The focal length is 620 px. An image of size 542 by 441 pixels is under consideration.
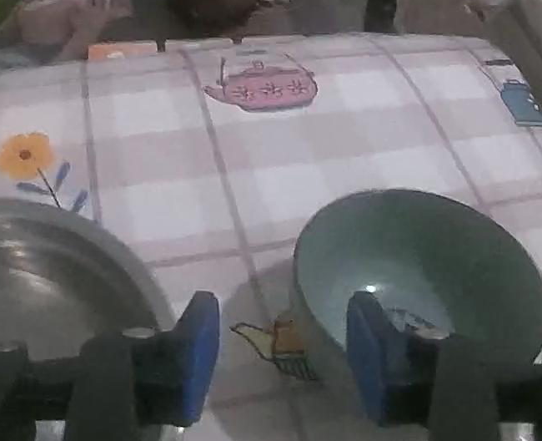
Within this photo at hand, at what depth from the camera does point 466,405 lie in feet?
0.27

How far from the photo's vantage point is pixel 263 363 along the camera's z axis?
294mm

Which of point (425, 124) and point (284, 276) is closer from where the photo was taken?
point (284, 276)

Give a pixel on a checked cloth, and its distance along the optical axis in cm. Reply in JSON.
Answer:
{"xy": [359, 125], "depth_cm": 39.5}

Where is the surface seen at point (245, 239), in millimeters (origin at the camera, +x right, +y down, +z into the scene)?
(-14, 10, 336)

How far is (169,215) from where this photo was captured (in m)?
0.34

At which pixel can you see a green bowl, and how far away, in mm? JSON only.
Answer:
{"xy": [422, 284], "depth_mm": 308}

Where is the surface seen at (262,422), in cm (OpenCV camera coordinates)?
(-0.4, 9.3, 27.7)

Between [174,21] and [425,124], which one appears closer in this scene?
[425,124]

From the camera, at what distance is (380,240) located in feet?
1.00

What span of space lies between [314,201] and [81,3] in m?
0.32

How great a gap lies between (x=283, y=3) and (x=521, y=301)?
1.245 feet

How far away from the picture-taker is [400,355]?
4.22 inches

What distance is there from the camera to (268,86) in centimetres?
40.8

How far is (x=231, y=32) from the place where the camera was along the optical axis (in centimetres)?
51.4

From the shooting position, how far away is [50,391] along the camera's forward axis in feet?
0.30

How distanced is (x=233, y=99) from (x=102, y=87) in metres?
0.09

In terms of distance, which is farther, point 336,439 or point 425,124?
point 425,124
